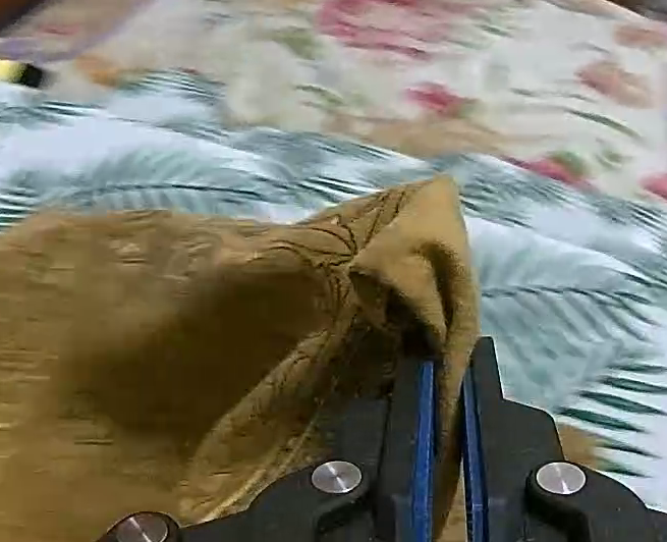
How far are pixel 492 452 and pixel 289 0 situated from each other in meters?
1.11

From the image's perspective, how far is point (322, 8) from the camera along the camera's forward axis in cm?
105.8

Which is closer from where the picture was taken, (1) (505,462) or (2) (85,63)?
(1) (505,462)

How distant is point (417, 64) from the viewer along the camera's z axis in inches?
36.91

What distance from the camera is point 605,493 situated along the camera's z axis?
7.5 centimetres

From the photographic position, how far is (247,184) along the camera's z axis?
0.35m

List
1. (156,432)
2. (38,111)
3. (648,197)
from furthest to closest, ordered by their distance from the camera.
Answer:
(648,197) → (38,111) → (156,432)

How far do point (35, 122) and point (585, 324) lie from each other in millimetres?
367

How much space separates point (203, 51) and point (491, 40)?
1.600 feet

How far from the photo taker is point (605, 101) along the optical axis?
0.91 meters

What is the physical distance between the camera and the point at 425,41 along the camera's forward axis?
1.00 metres

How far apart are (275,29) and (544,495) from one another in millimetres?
1015

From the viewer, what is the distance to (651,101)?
923 millimetres

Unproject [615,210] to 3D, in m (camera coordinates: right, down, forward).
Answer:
(0.330, -0.068, 0.695)

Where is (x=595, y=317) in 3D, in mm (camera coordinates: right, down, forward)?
(128, 25, 297)

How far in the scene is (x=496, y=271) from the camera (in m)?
0.32

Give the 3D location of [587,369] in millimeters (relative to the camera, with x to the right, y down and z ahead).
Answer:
(116, 47, 276)

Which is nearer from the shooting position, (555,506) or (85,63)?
(555,506)

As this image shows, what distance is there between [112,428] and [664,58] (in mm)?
1162

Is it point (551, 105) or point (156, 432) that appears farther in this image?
point (551, 105)

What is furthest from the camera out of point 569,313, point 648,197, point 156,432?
point 648,197

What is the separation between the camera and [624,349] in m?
0.28

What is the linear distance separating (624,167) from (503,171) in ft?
0.68
